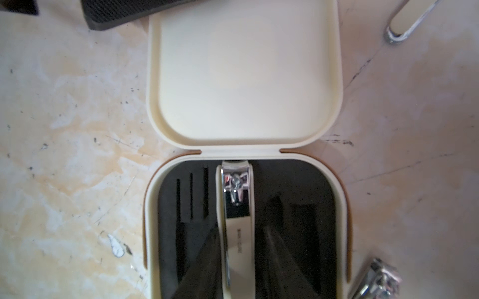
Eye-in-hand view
- The gripper must shift which way to line up with the open cream case at (153,207), left or right?
- left
- The stubby clipper at (376,282): offset from the fingertips, in the hand frame?
- 7.6 cm to the right, 1.7 cm down, 0.9 cm back
- I need the distance from the fingertips to the large clipper at (237,246).
- 0.4 cm
- Tell me the along-axis distance from the gripper's tips to the open cream case at (153,207).
- 1.5 cm
- Is it an upward or downward move in the gripper's image to point at the open cream case at (153,207)?
- up
